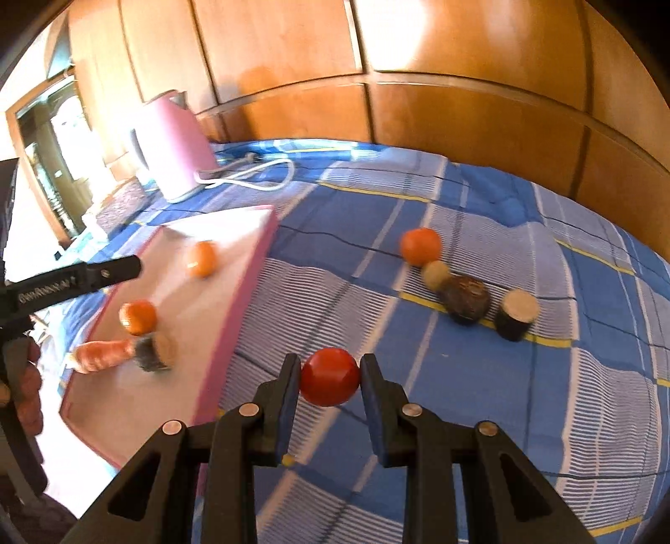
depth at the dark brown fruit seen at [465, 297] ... 18 centimeters
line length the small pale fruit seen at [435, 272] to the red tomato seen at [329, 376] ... 14 centimeters
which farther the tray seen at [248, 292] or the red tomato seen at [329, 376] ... the tray
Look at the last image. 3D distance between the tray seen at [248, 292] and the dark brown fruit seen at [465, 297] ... 18 centimeters
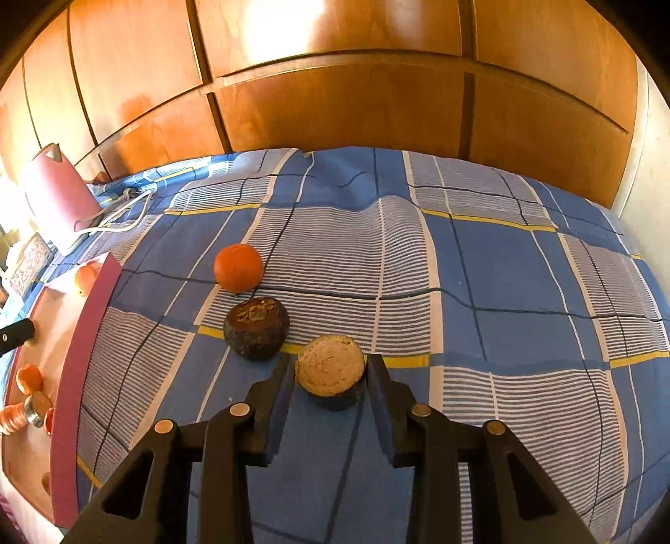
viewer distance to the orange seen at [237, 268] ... 18 centimeters
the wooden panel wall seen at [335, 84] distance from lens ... 27 centimeters
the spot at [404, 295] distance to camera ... 17 centimeters
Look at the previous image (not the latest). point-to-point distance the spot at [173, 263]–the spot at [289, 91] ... 40 centimeters
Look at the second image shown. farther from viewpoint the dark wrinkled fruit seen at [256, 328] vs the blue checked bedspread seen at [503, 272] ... the blue checked bedspread
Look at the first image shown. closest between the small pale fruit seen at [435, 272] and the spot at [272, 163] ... the small pale fruit seen at [435, 272]
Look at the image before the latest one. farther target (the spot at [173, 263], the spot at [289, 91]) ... the spot at [289, 91]
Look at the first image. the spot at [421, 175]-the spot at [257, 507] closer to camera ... the spot at [257, 507]
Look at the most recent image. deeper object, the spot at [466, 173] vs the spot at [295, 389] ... the spot at [466, 173]
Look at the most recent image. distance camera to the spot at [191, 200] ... 31 centimeters
